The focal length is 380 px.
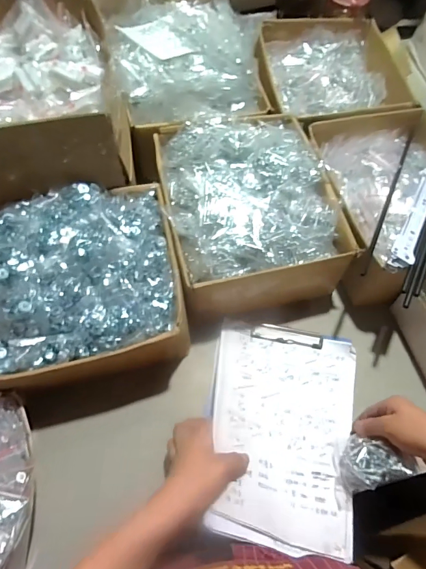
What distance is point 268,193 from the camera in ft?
1.870

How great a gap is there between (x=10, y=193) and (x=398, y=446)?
0.620 m

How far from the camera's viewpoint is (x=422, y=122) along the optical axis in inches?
27.48

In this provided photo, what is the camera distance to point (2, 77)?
57.7 cm

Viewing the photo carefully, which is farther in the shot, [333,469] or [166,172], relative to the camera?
[166,172]

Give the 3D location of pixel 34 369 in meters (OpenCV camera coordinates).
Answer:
(-0.216, 0.104, 0.476)

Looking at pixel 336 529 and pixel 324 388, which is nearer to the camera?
pixel 336 529

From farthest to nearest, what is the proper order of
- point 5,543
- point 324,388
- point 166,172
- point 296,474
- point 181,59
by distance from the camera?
point 181,59 > point 166,172 > point 324,388 > point 296,474 > point 5,543

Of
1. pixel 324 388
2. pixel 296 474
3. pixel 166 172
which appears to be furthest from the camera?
pixel 166 172

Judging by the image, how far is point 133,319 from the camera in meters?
0.482

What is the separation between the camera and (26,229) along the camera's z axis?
529mm

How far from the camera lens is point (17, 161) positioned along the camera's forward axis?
54.2 centimetres

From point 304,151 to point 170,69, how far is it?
0.283m

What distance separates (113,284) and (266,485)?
32.0cm

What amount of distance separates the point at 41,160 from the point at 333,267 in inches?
17.92

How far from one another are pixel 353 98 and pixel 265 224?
0.497m

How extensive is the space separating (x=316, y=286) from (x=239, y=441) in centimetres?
27.2

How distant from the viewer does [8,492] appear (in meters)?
0.449

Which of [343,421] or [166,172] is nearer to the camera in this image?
[343,421]

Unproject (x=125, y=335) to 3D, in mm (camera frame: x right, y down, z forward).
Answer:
(-108, 64, 479)

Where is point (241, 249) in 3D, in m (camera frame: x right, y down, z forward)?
(0.042, -0.049, 0.536)

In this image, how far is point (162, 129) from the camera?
0.660 meters

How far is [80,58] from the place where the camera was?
60.3cm
